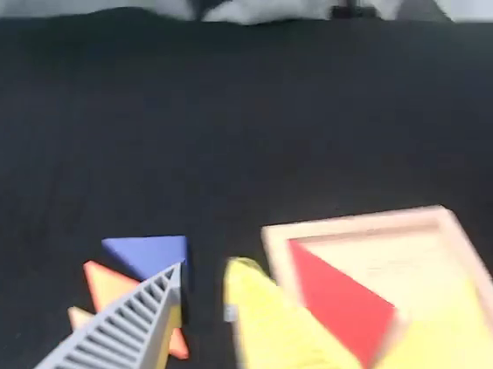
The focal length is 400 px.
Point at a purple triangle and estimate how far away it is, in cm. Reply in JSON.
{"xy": [148, 251], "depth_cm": 22.3}
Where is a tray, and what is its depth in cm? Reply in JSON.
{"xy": [345, 231], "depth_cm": 24.3}
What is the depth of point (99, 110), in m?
0.293
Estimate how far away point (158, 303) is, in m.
0.110
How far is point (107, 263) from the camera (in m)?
0.226
